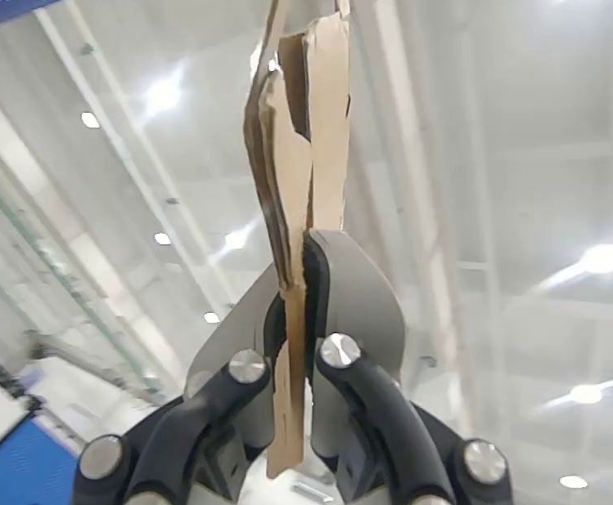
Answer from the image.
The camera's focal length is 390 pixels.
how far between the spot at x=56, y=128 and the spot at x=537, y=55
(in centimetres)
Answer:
488.2 centimetres
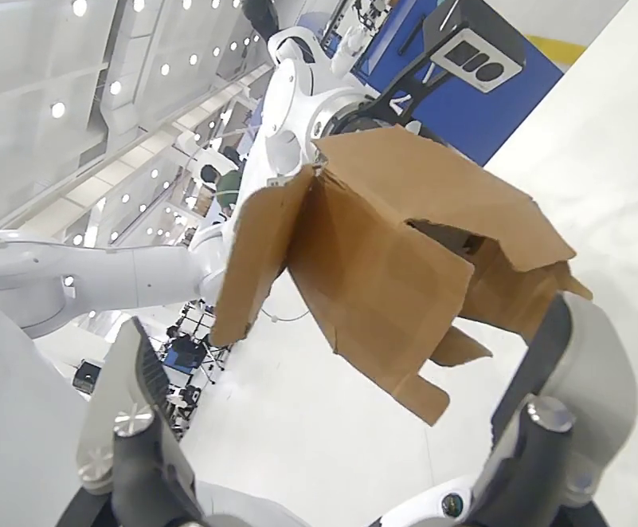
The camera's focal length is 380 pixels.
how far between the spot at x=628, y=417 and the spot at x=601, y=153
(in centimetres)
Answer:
50.0 centimetres
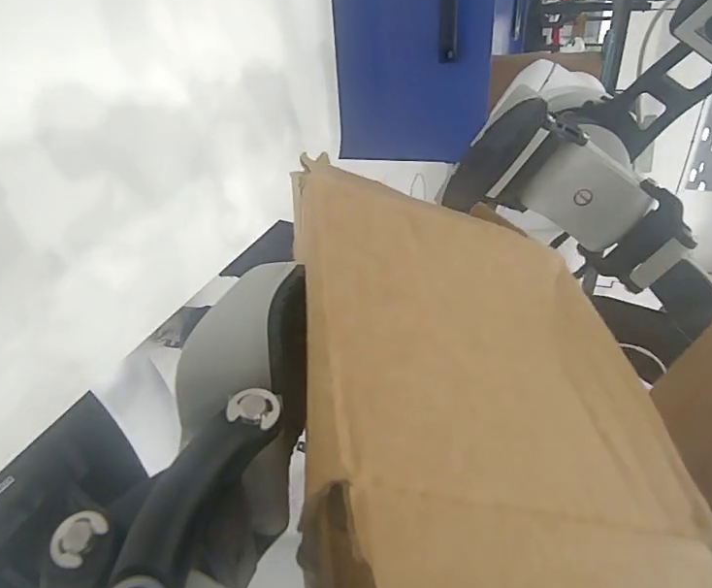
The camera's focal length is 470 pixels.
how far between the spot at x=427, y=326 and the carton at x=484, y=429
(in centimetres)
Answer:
1.9 centimetres
